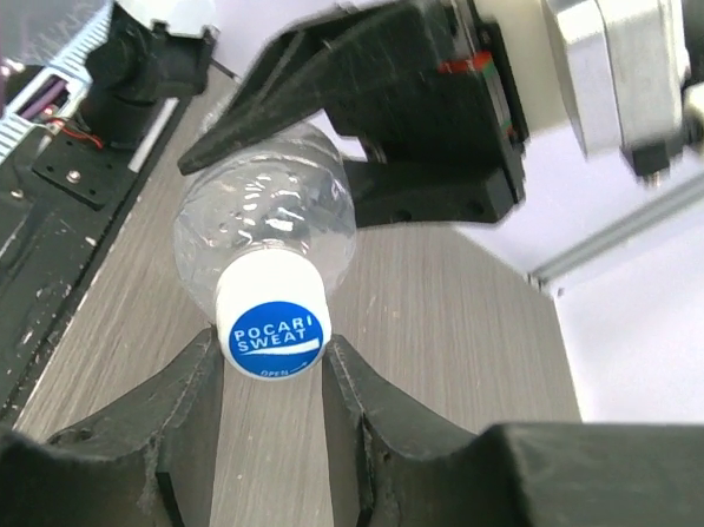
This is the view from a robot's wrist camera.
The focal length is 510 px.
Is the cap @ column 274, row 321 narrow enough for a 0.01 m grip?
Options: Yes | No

No

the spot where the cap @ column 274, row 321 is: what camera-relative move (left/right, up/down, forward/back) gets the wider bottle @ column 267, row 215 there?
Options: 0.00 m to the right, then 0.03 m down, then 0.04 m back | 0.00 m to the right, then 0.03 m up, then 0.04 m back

0.00 m to the right, then 0.03 m down, then 0.04 m back

